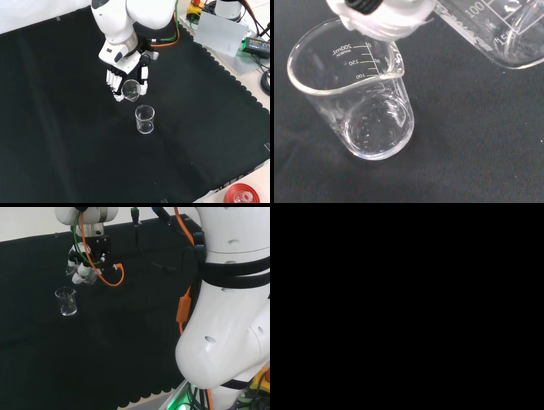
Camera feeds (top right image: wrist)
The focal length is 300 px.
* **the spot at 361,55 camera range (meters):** 0.234
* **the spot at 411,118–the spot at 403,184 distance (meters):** 0.055
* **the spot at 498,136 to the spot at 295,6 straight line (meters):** 0.314
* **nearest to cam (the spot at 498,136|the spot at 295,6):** spot at 498,136
